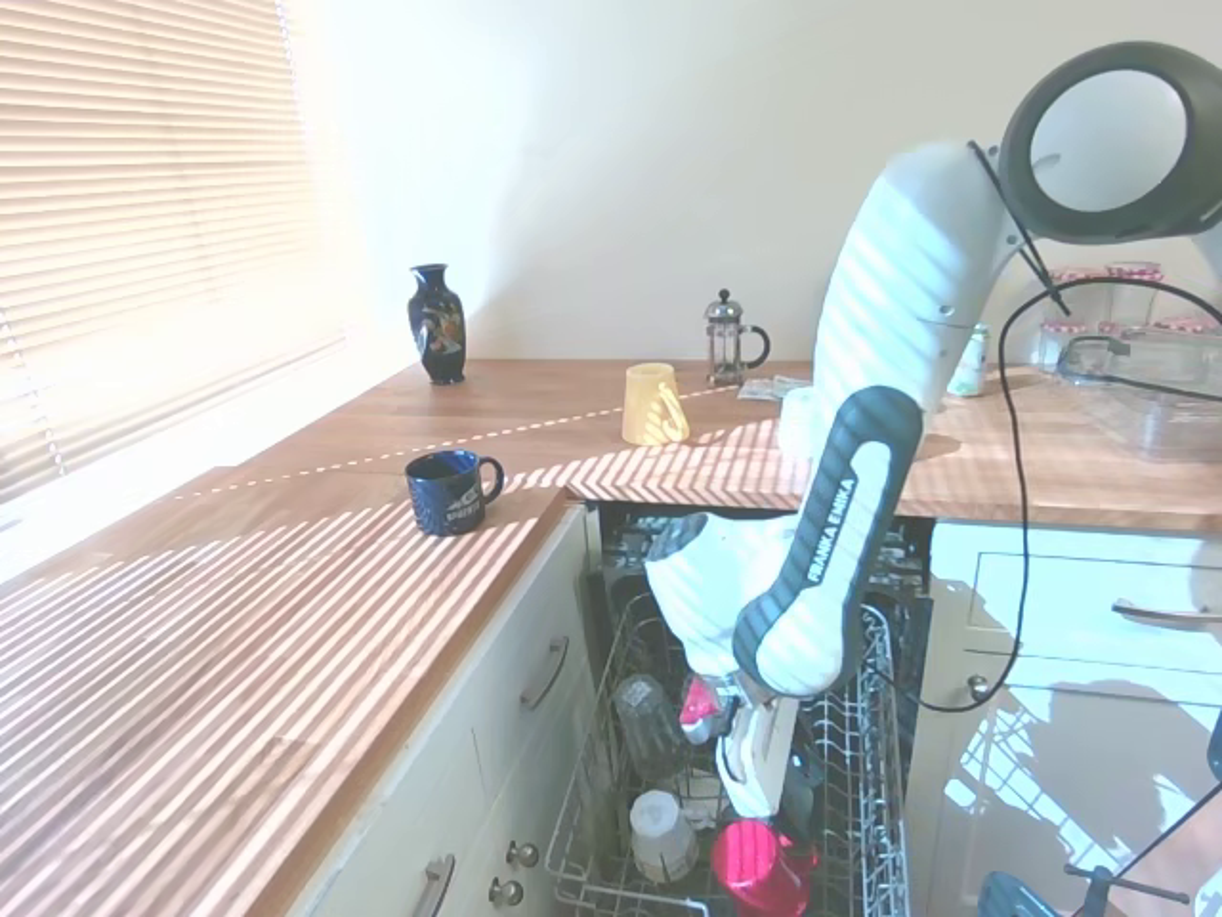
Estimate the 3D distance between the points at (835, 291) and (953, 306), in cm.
8.5
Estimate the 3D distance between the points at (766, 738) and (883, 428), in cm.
34.3
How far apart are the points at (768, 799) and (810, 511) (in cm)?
29.3
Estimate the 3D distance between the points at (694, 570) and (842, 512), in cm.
16.4
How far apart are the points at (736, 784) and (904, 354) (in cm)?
40.4
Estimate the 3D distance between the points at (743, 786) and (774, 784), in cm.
3.7
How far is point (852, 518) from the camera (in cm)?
54.9
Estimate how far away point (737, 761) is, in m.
0.675
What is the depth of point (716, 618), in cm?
68.0
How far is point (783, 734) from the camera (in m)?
0.747
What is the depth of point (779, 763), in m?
0.721
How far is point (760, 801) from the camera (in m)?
0.677
